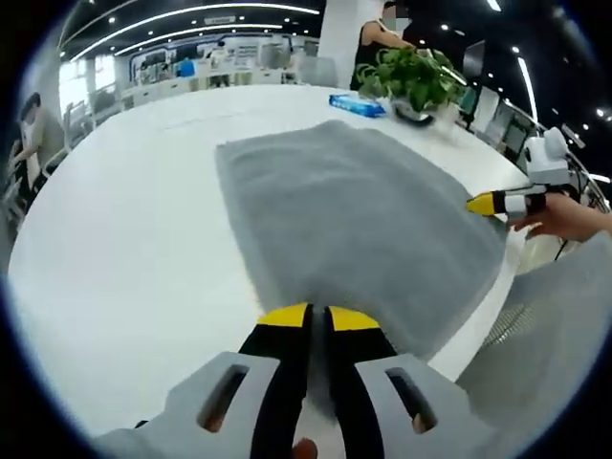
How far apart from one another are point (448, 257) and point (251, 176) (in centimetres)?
22.2

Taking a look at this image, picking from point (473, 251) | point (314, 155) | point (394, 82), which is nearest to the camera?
point (473, 251)

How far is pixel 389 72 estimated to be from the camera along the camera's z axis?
0.501 meters

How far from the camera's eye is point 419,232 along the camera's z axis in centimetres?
17.9

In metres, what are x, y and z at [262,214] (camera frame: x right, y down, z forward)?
(-0.045, -0.008, 0.174)

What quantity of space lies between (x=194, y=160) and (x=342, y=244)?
231 mm

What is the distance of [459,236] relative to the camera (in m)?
0.183

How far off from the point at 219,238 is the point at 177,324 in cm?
7.8

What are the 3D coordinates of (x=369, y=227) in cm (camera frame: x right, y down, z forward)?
(4.9, 0.3, 17.5)

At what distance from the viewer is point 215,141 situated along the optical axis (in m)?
0.288

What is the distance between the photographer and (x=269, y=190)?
19.7 centimetres

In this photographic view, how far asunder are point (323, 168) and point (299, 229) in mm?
100

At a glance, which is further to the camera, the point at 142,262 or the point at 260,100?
the point at 260,100

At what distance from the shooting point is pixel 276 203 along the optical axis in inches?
7.28

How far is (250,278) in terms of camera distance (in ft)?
0.432

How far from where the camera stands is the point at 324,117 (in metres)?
0.453
